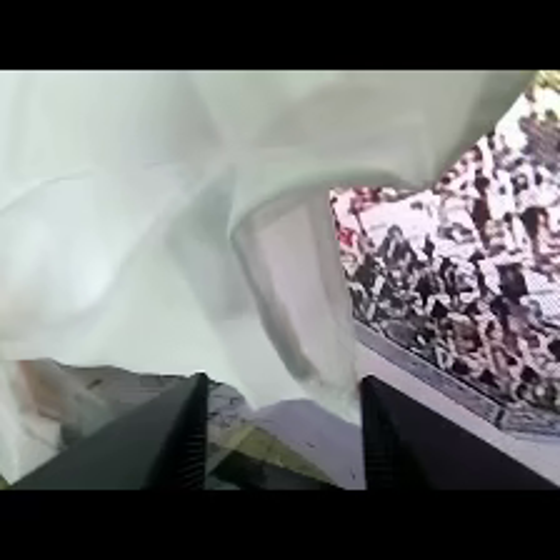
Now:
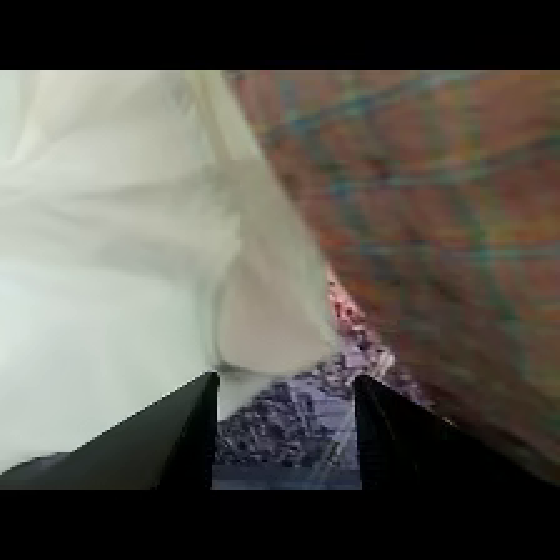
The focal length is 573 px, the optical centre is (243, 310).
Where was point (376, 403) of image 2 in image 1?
on the gripper
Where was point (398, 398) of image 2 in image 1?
on the gripper
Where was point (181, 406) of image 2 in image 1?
on the gripper
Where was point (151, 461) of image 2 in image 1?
on the gripper
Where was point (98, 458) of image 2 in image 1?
on the gripper
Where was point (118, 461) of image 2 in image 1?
on the gripper
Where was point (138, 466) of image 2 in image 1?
on the gripper
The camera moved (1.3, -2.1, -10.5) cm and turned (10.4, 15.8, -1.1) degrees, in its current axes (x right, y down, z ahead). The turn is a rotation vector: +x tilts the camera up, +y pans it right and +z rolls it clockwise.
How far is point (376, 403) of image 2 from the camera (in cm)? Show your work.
Same point in image 1: it moves with the camera, so can't triangulate
Depth by eye ≈ 15.1 cm
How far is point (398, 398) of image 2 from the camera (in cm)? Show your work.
Same point in image 1: it moves with the camera, so can't triangulate
Depth by eye ≈ 15.3 cm
